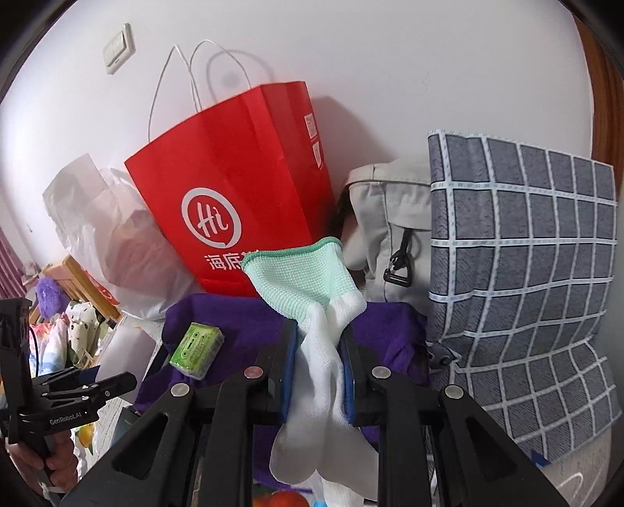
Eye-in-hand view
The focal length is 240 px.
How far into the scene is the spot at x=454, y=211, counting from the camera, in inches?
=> 5.9 inches
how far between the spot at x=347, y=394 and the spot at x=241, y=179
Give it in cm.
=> 21.0 centimeters
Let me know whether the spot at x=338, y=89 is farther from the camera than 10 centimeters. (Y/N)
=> Y
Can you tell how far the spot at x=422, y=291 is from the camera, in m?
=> 0.237 meters
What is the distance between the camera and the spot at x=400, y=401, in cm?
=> 6.1 centimeters
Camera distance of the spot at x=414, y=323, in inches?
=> 9.2 inches
